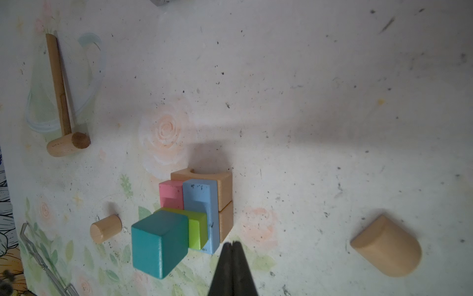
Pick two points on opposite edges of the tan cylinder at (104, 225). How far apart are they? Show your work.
Physical size ≈ 2.9 cm
Edge pixels: (101, 219), (111, 237)
Apparent size = √((111 - 101)² + (237 - 219)²) = 21 px
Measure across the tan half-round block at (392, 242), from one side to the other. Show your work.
Physical size ≈ 3.6 cm
Edge pixels: (374, 265), (404, 228)
Apparent size = √((404 - 374)² + (265 - 228)²) = 48 px
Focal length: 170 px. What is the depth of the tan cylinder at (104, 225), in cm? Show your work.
Depth = focal length × physical size / apparent size = 170 × 2.9 / 21 = 23.5 cm
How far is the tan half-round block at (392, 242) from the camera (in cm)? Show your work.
Depth = focal length × physical size / apparent size = 170 × 3.6 / 48 = 12.8 cm
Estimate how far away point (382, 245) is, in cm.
12.3
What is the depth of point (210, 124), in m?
0.183
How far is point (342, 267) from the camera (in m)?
0.150
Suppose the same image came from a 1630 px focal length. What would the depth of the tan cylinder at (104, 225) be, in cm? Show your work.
Depth = focal length × physical size / apparent size = 1630 × 2.9 / 21 = 225.1 cm
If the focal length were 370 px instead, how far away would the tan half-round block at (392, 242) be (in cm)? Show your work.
Depth = focal length × physical size / apparent size = 370 × 3.6 / 48 = 27.8 cm
